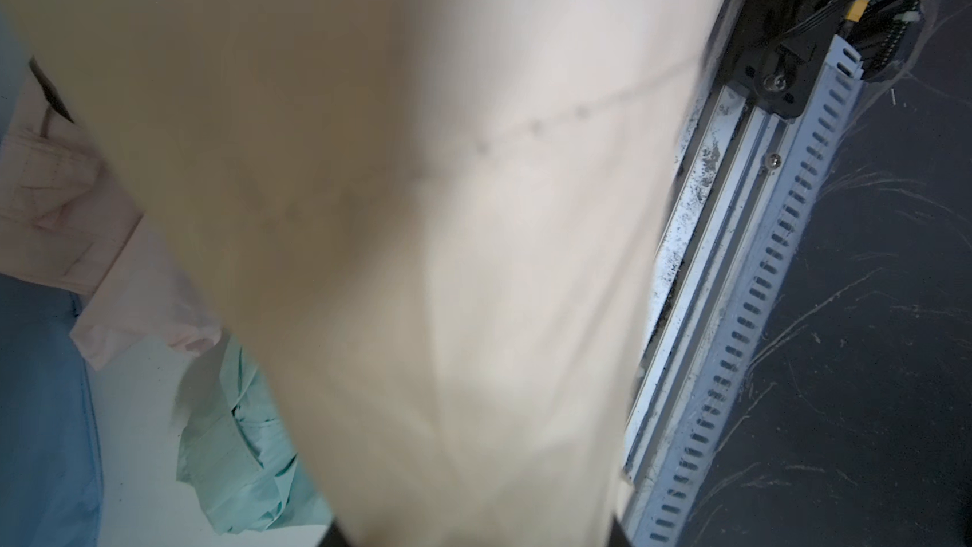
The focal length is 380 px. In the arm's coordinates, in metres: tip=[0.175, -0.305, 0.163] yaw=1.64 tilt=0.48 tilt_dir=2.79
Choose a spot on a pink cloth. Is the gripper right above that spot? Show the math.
Pink cloth: pixel (63, 232)
Going straight down, the gripper lands at: (426, 305)
Error right in the picture ≈ -0.154 m
Error up in the picture ≈ 0.048 m
Picture right, in the arm's axes = (cos(yaw), sin(yaw)) = (cos(1.64), sin(1.64)) = (-0.069, 0.998)
Picture up, in the arm's axes = (-sin(yaw), cos(yaw)) = (-0.998, -0.069)
Move = error right × picture right + error up × picture up = -0.154 × (-0.069, 0.998) + 0.048 × (-0.998, -0.069) = (-0.037, -0.157) m
Goal = tip + move = (0.175, -0.305) + (-0.037, -0.157) = (0.138, -0.462) m
Length of the move = √((-0.037)² + (-0.157)²) = 0.161 m
Lined up (within 0.02 m)? 0.161 ≥ 0.02, so no
